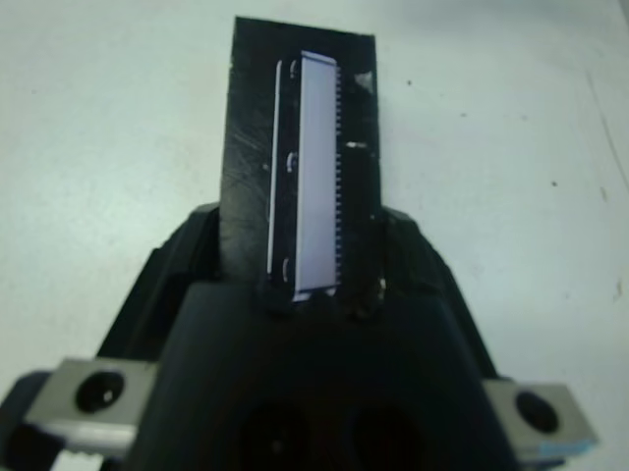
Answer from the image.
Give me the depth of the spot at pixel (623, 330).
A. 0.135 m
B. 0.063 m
A. 0.135 m

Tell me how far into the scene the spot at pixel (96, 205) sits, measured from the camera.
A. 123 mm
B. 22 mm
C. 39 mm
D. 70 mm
A. 123 mm

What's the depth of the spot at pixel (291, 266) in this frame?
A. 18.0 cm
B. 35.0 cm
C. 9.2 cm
C. 9.2 cm

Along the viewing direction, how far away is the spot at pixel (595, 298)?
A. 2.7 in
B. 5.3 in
B. 5.3 in

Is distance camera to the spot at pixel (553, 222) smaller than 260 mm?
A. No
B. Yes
B. Yes

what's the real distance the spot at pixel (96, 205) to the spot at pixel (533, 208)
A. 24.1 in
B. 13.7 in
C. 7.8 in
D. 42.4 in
C. 7.8 in

